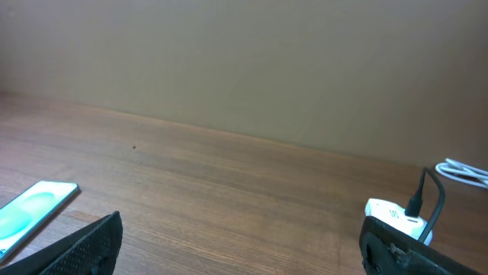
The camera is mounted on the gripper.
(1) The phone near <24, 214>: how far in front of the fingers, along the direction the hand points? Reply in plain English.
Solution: It's 18.4 centimetres.
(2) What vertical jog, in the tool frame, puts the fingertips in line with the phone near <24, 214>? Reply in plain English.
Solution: Move the gripper 16.1 centimetres down.
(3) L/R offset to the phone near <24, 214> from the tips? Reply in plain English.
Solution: For the phone near <24, 214>: 29.4 centimetres left.
